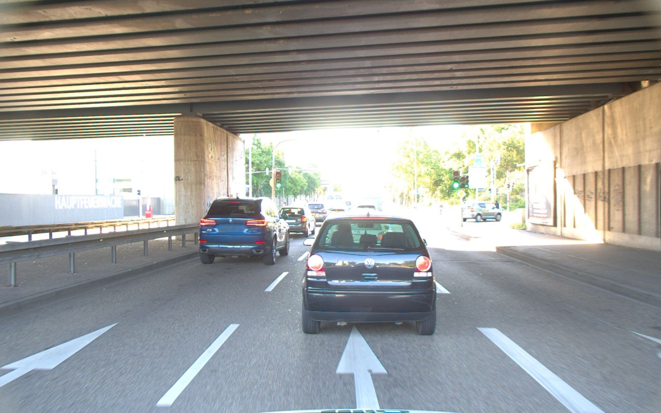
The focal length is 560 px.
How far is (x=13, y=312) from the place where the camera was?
778 centimetres

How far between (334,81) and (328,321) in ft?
40.1

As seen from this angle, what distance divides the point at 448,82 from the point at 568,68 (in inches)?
139

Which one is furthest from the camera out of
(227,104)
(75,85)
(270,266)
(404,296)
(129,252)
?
(227,104)

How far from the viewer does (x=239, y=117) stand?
80.9ft

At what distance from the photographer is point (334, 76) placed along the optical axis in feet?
55.6

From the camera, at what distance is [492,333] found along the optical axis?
6.81 metres

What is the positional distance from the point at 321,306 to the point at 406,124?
22142 mm

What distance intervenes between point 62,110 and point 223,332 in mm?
20699

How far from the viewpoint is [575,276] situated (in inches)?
489

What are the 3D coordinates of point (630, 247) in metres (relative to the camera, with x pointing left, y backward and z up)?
(-8.89, -16.75, -1.28)

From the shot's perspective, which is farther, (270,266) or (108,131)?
(108,131)

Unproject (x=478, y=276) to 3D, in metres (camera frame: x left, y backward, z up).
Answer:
(-3.22, -12.55, -1.58)

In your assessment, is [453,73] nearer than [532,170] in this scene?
Yes

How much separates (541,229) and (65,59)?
21.2 m

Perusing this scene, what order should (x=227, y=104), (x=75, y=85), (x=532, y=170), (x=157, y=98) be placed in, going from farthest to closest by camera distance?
(x=532, y=170) → (x=227, y=104) → (x=157, y=98) → (x=75, y=85)

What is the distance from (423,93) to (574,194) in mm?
7208

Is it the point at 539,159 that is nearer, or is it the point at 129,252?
the point at 129,252

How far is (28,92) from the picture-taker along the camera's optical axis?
1827 cm

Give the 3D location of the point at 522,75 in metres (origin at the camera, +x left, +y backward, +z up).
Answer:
(-5.64, -16.81, 3.69)

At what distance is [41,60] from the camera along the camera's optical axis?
14126 mm

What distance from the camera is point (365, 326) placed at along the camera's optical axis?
6.04m

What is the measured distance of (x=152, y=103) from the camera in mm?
20595
